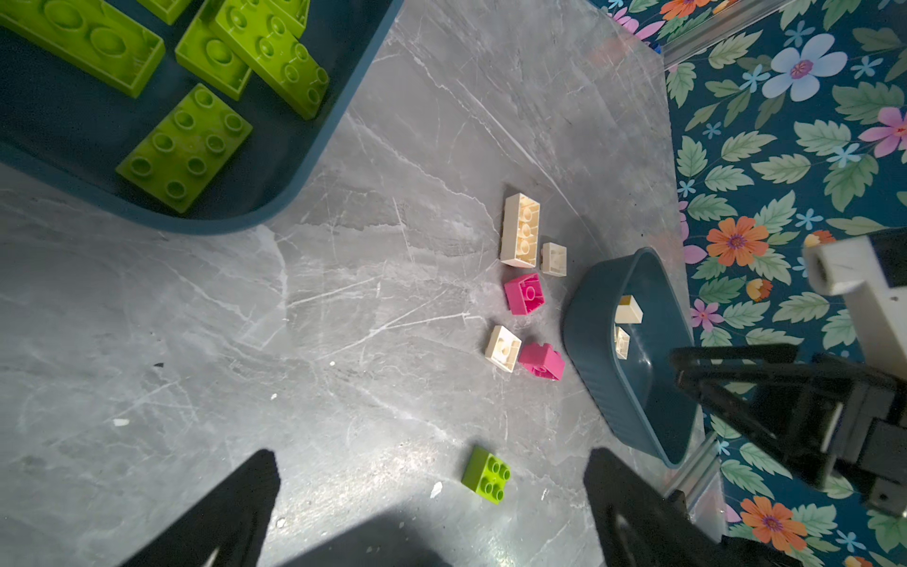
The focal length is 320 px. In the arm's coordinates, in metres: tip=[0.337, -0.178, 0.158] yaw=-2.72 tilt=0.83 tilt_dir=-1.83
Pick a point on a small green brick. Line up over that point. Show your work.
Small green brick: pixel (486, 475)
Spot straight below the gripper: (310, 397)
Gap right in the image ≈ 0.145 m
Gap up in the image ≈ -0.074 m
Image right, in the arm's axes = (cos(yaw), sin(yaw)) = (cos(-2.72), sin(-2.72)) = (-0.912, -0.409)
Image up, in the arm's axes = (-sin(yaw), cos(yaw)) = (0.409, -0.912)
Move = gap right * image right + gap up * image up = 0.145 * (-0.912, -0.409) + (-0.074) * (0.409, -0.912) = (-0.163, 0.008) m
New position = tip + move = (0.337, -0.178) + (-0.163, 0.008) = (0.174, -0.170) m
Distance to move = sqrt((-0.163)^2 + 0.008^2) = 0.163 m
Lined up to begin with (within 0.02 m)? 0.163 >= 0.02, so no
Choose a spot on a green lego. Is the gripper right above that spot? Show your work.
Green lego: pixel (187, 148)
Spot straight below the gripper: (310, 397)
Gap right in the image ≈ -0.076 m
Gap up in the image ≈ 0.133 m
Image right, in the arm's axes = (cos(yaw), sin(yaw)) = (cos(-2.72), sin(-2.72)) = (-0.912, -0.409)
Image up, in the arm's axes = (-sin(yaw), cos(yaw)) = (0.409, -0.912)
Move = gap right * image right + gap up * image up = -0.076 * (-0.912, -0.409) + 0.133 * (0.409, -0.912) = (0.124, -0.090) m
New position = tip + move = (0.337, -0.178) + (0.124, -0.090) = (0.461, -0.268) m
Distance to move = sqrt(0.124^2 + (-0.090)^2) = 0.153 m
Lined up (within 0.02 m)? 0.153 >= 0.02, so no
